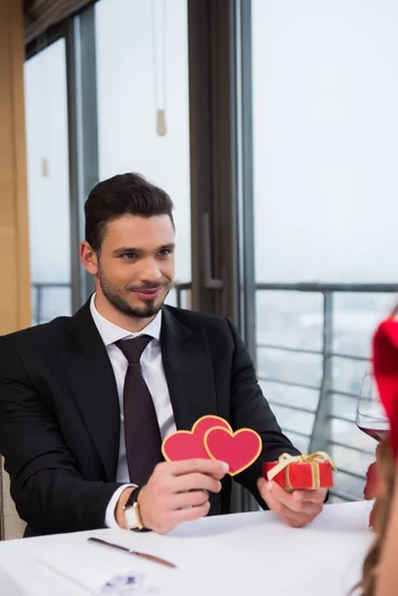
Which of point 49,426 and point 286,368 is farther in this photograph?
point 286,368

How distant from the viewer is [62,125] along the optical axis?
15.8ft

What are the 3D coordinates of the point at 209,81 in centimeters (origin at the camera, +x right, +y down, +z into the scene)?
(4, -85, 356)

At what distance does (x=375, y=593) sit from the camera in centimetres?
50

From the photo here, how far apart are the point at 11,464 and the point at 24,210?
2.56 meters

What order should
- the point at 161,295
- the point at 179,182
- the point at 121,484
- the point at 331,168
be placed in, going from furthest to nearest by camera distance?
the point at 179,182 > the point at 331,168 > the point at 161,295 > the point at 121,484

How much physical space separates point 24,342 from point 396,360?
4.87 ft

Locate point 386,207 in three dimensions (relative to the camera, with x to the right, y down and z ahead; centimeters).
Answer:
(60, -29, 288)

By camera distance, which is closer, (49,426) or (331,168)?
(49,426)

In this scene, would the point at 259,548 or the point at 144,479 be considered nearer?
the point at 259,548

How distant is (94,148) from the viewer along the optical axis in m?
4.61

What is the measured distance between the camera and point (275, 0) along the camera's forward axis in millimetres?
3271

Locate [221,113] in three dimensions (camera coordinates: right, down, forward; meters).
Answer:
(0.09, -0.72, 3.50)

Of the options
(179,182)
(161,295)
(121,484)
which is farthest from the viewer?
(179,182)

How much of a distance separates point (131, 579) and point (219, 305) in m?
2.51

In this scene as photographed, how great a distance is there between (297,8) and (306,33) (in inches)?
4.3

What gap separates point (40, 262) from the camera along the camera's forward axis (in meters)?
5.23

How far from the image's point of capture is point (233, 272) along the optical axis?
3455mm

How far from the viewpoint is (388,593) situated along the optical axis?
486 millimetres

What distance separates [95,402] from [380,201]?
1.43 m

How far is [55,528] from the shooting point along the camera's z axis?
1.66m

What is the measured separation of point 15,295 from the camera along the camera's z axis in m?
4.15

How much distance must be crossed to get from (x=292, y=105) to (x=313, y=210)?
40cm
